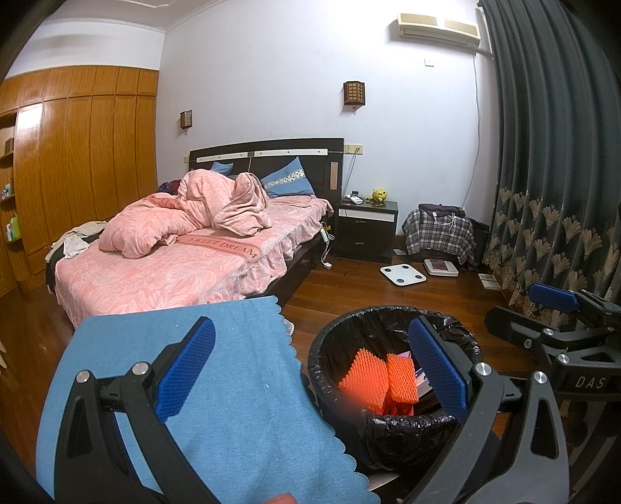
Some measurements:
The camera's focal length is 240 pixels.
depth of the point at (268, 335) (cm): 48.2
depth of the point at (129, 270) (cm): 80.5
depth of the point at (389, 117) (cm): 184.6
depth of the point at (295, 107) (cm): 207.0
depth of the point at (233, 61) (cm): 202.8
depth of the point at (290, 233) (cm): 143.7
